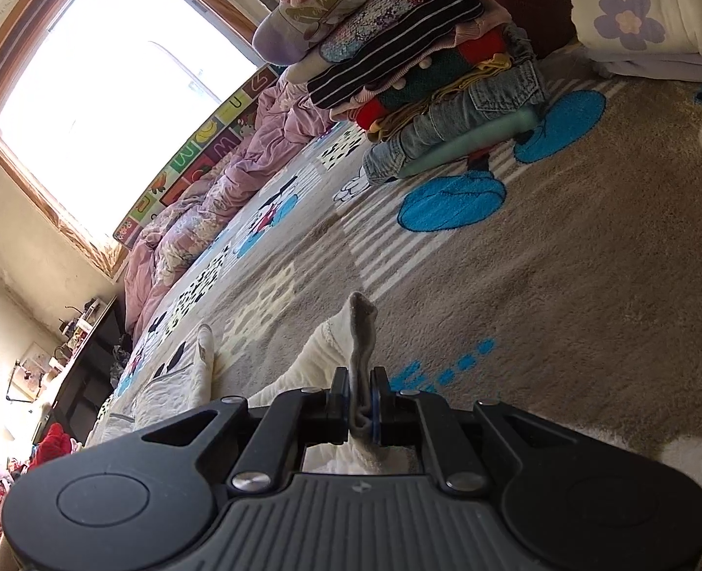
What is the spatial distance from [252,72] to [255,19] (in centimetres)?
29.0

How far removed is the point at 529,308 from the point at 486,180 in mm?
138

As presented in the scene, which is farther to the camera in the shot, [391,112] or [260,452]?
[391,112]

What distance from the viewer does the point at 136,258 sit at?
1557 millimetres

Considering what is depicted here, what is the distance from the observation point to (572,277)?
153 millimetres

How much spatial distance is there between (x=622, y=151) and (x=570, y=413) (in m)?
0.167

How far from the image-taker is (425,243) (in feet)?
0.877

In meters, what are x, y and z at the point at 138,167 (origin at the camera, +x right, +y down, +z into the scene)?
(-1.105, -0.614, 1.592)

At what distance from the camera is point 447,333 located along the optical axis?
19.1cm

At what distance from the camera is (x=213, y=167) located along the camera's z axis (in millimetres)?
1639

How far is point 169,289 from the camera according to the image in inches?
55.20

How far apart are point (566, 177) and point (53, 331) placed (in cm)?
271.3

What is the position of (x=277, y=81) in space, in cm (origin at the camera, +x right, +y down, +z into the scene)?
(-34.6, -95.3, 148.8)

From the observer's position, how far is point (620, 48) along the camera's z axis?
0.549 ft

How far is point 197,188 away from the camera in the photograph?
157.5cm

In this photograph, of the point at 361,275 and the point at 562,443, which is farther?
the point at 361,275

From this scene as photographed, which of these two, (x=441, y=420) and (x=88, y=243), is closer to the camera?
(x=441, y=420)

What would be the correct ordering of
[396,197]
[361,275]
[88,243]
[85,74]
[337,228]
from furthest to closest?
1. [88,243]
2. [85,74]
3. [337,228]
4. [396,197]
5. [361,275]

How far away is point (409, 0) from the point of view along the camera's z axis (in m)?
0.225

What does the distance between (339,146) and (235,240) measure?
1.283 feet

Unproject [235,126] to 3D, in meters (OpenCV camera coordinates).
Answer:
(-0.560, -0.765, 1.574)

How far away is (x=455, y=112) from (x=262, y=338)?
0.948 feet

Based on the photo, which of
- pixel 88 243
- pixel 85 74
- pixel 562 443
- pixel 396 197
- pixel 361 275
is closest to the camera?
pixel 562 443
